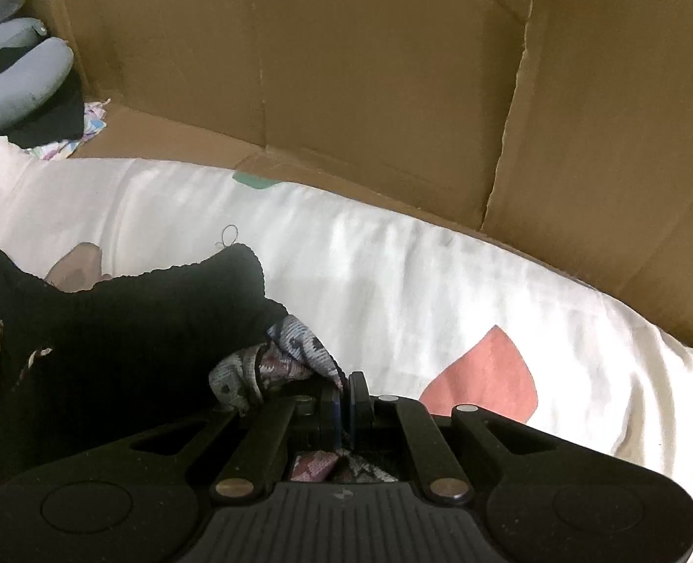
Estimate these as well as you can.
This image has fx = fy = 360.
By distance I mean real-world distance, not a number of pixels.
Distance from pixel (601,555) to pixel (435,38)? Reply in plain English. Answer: Best guess: 23.8 cm.
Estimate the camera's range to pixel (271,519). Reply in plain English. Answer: 4.7 cm from the camera.
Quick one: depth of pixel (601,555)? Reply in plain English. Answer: That's 3.0 cm.
